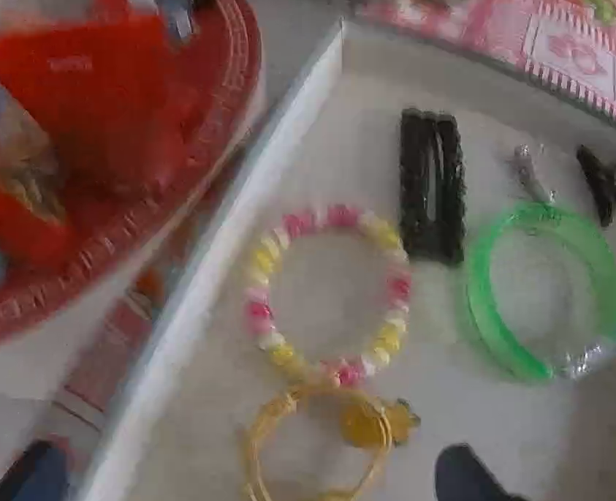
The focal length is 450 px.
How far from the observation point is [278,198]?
0.19 m

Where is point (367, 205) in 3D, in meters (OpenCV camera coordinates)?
(0.025, -0.019, 0.189)

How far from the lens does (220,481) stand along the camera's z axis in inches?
5.43

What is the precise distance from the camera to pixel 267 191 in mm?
186

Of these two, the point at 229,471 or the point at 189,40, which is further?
the point at 189,40

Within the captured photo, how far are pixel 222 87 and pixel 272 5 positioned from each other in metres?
0.73

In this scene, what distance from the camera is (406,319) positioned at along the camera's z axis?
0.16m

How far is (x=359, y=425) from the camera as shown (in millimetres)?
143

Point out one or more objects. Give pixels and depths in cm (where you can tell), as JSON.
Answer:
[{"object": "pink-yellow bead bracelet", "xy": [326, 296]}, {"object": "black snap clip", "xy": [432, 186], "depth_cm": 18.5}, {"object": "green bangle", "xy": [549, 292]}, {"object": "yellow cord bracelet", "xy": [319, 461]}]

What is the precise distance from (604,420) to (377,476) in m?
0.10

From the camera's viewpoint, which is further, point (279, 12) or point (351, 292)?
point (279, 12)

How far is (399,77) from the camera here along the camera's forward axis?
0.22 meters

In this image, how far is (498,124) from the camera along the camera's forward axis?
0.21 metres

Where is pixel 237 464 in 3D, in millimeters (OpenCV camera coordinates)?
(-23, 73, 140)

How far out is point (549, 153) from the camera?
0.672 ft

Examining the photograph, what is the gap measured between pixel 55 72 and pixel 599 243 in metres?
0.37

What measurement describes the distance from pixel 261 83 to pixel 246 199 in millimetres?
394

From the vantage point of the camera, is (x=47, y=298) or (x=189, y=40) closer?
(x=47, y=298)
